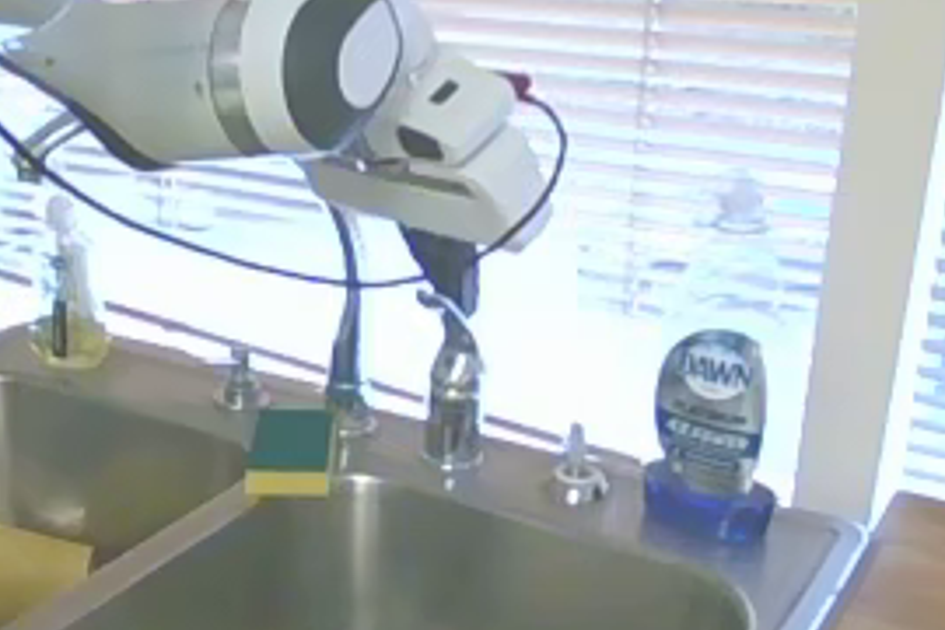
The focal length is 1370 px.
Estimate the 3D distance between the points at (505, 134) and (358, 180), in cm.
13.0
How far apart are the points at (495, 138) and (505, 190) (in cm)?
3.3
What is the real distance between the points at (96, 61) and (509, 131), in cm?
25.3
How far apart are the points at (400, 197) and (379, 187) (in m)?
0.019
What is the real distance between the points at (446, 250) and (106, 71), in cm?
27.7
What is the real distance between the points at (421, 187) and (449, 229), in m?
0.033
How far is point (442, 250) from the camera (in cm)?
93.2
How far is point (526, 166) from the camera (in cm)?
83.5
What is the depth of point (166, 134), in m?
0.776
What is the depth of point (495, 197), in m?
0.826
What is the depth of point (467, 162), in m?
0.823
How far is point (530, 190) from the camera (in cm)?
84.1
